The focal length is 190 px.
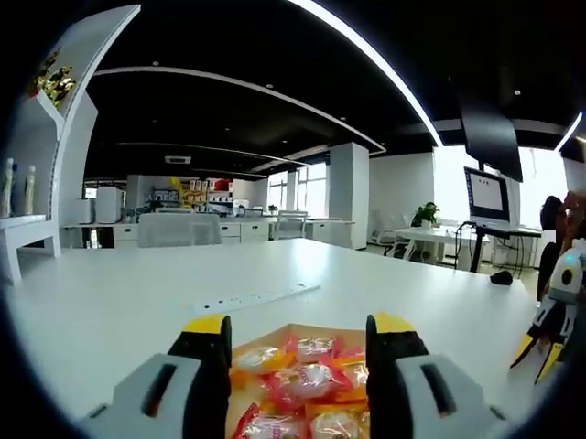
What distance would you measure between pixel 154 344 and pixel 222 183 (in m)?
6.311

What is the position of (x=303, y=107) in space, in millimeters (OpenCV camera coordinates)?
(92, -1954, 2834)

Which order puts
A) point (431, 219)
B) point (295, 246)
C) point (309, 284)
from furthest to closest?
point (431, 219), point (295, 246), point (309, 284)

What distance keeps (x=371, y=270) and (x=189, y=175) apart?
6.757 metres

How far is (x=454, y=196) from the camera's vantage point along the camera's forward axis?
3.153 m

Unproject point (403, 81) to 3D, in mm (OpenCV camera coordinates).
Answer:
(1288, -1737, 1620)

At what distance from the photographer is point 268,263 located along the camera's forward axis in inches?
25.02

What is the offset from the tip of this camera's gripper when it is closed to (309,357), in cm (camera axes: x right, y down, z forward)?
(1.6, 9.9, 5.4)

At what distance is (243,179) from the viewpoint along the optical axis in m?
6.139

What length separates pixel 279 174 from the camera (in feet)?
19.014

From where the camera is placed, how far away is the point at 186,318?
255 mm

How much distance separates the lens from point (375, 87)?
217.5cm

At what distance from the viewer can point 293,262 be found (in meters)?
0.666

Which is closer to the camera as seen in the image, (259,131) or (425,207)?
(425,207)

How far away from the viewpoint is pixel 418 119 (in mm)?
2747

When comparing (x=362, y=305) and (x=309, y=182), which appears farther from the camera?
(x=309, y=182)

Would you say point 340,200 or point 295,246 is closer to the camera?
point 295,246

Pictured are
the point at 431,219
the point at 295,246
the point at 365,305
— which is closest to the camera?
the point at 365,305

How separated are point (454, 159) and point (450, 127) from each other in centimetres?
86.0

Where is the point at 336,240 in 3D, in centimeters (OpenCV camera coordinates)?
(67.8, 29.0, 336.8)

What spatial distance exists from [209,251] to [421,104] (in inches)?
124.34

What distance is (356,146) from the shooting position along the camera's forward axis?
4.031 meters

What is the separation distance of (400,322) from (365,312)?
0.895 feet

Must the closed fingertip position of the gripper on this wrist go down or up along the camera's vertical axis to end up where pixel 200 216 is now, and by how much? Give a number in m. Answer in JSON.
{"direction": "up", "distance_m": 0.088}

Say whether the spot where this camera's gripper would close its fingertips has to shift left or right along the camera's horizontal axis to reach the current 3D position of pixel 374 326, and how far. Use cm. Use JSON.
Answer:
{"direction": "right", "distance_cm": 4.1}

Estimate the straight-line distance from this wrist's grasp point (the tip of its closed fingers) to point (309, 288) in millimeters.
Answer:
332

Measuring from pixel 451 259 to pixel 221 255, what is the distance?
411.4cm
